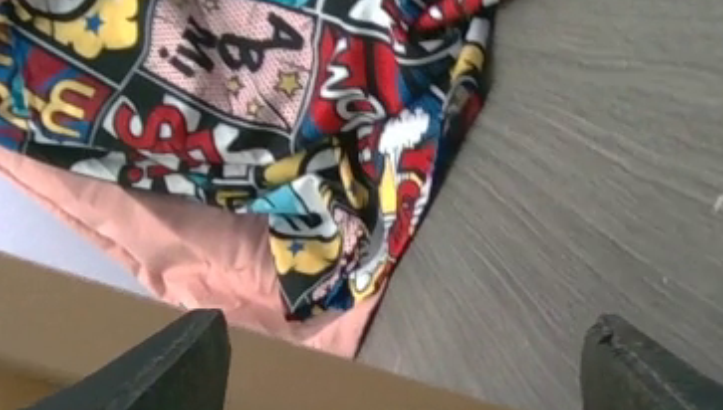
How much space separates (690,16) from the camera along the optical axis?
0.267m

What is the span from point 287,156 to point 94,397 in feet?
1.733

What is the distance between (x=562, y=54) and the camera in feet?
1.199

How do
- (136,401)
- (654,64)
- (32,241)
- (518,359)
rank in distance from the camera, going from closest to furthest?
(136,401) < (654,64) < (518,359) < (32,241)

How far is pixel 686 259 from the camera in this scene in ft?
0.760

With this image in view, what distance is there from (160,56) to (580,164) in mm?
376

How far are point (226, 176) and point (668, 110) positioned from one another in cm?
43.0

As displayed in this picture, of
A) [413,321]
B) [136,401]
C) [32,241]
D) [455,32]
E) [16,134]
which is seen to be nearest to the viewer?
[136,401]

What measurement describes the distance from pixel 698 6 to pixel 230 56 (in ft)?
1.298

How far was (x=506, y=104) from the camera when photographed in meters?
0.419

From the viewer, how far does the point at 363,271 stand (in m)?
0.562

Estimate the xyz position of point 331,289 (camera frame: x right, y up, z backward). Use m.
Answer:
(-0.019, -0.058, -0.588)

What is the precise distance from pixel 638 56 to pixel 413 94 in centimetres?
24.8

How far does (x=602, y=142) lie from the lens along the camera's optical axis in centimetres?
30.3

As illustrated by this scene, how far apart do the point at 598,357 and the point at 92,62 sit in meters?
0.550

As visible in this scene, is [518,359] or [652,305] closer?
[652,305]

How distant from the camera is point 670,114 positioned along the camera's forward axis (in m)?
0.263

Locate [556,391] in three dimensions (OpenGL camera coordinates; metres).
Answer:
(0.065, -0.062, -0.282)

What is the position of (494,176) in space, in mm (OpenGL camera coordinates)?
(64, 13, -406)

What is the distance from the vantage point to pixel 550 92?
36.7cm

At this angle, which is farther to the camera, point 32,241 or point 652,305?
point 32,241

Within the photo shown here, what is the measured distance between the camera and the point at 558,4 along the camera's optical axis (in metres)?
0.387

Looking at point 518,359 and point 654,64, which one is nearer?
point 654,64
